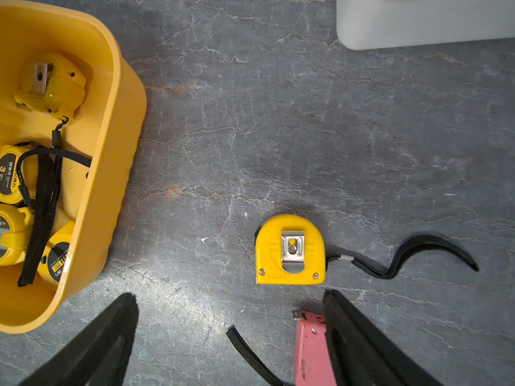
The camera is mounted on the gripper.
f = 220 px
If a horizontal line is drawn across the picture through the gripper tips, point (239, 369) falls below it.
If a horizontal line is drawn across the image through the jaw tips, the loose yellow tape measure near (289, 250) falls above it.
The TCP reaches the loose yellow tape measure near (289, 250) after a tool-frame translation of 5cm right, 4cm down and 8cm forward.
